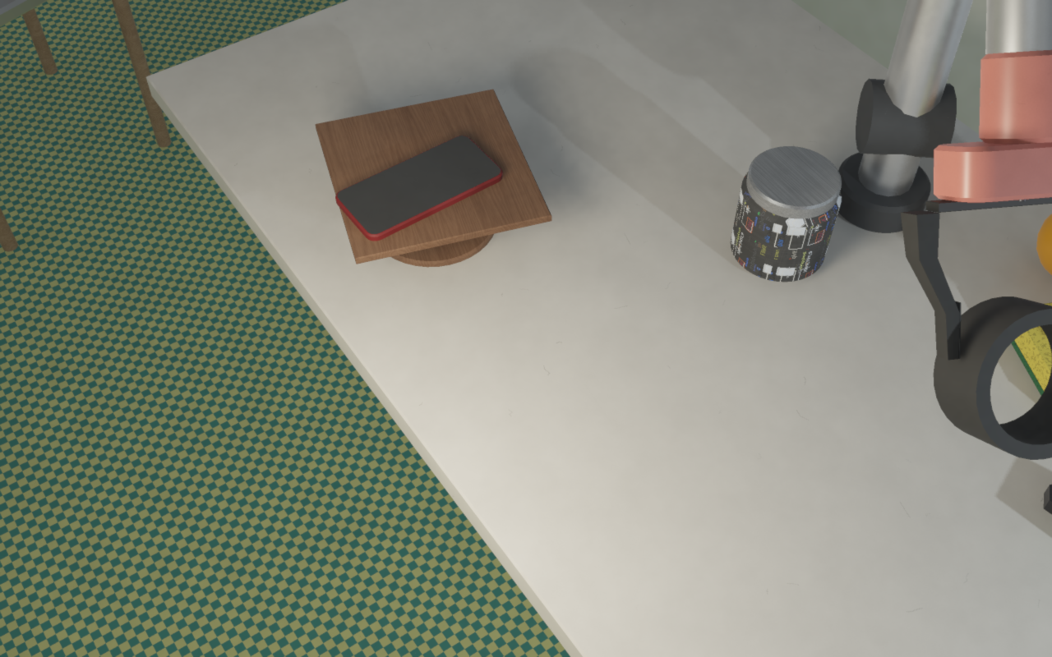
Give your best guess for how wide the jar is. Measure in centimetres. Use a full sentence.
The real width of the jar is roughly 8.6 cm.
Which is greater in size, the phone or the jar? Use a full sentence.
Between the phone and the jar, the one that would be longer end to end is the phone.
How far does the phone lie from the point of view of this shot? Measure in centimetres. Use a full sentence.
From the lens, the phone is about 104.8 cm away.
